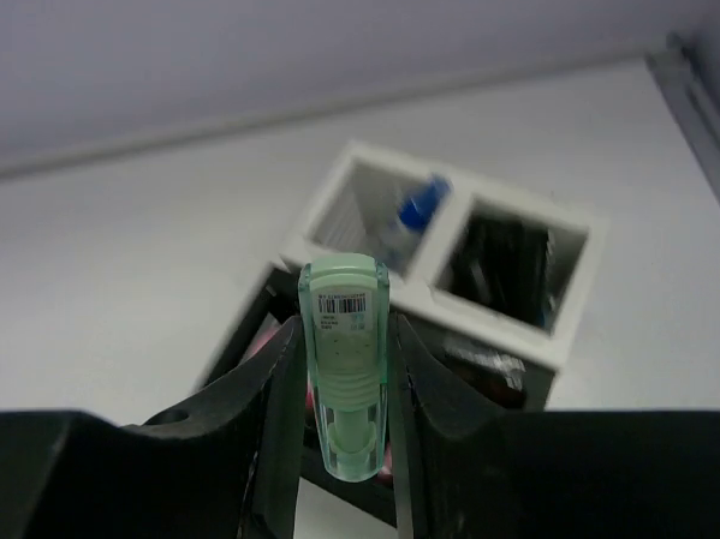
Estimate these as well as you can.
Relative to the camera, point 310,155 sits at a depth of 515 mm.
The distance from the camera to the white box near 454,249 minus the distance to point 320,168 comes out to -210 mm.
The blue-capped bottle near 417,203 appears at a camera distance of 319 mm.
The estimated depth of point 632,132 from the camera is 459 mm.
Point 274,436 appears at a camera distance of 84 mm.
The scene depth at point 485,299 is 306 mm.
